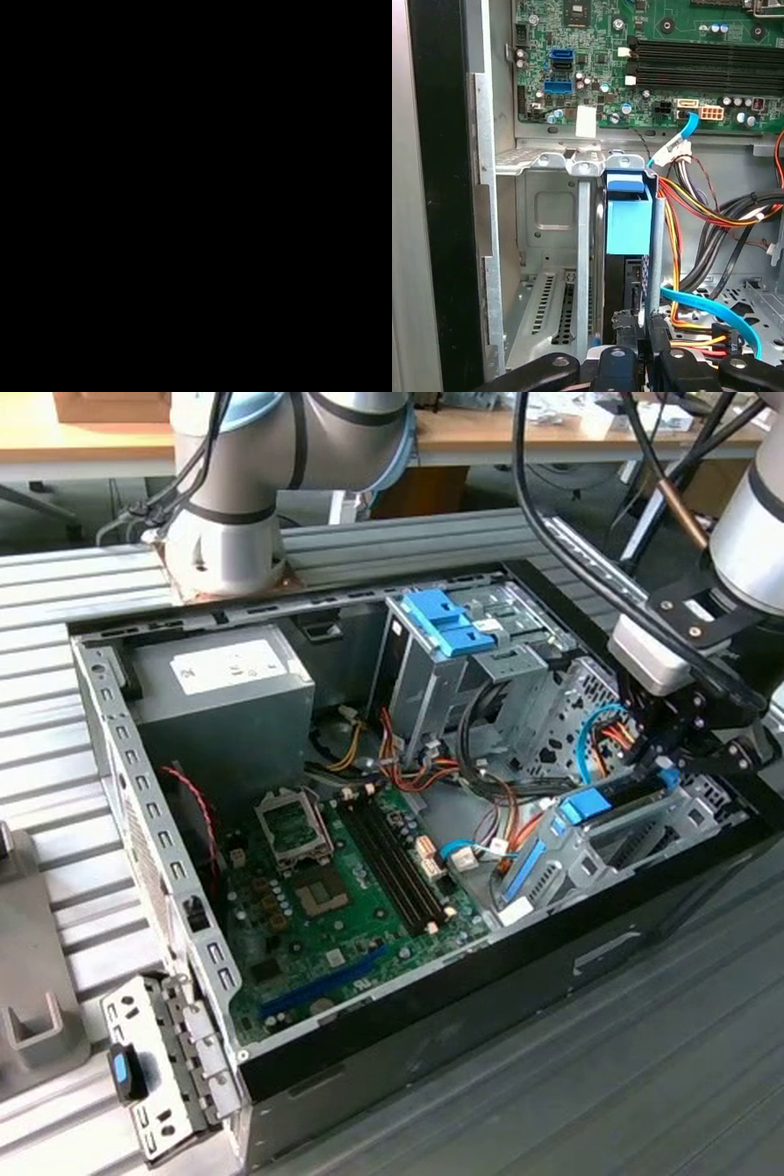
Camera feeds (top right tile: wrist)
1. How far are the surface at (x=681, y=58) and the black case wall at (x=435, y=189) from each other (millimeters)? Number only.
221
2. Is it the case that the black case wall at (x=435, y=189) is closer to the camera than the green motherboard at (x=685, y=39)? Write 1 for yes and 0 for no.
1
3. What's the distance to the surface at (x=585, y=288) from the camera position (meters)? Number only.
0.177
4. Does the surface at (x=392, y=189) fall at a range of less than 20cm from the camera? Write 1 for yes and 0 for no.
0
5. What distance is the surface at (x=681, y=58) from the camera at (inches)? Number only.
10.9
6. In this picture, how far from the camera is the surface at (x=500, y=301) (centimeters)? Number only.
16.4
